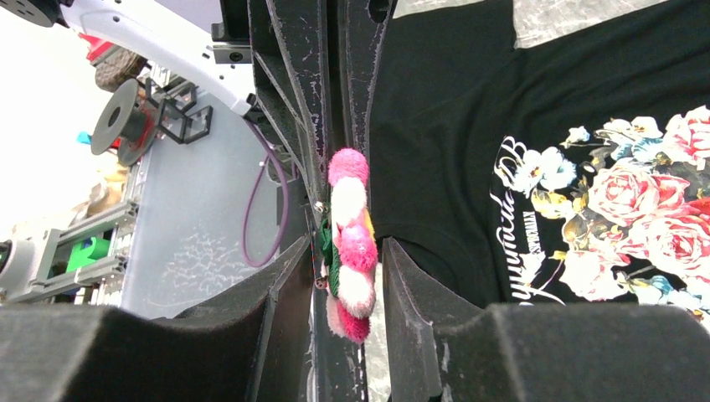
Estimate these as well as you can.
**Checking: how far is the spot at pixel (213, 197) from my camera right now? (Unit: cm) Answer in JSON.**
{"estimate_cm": 64.8}

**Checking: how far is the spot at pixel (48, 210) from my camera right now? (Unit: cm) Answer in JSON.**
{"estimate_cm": 95.6}

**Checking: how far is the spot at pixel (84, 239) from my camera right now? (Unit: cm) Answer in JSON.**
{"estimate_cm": 81.6}

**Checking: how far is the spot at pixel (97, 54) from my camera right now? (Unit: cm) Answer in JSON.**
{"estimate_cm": 116.3}

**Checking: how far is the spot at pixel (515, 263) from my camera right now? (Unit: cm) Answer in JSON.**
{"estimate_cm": 36.6}

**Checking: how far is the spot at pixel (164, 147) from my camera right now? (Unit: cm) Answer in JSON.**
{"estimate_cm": 80.1}

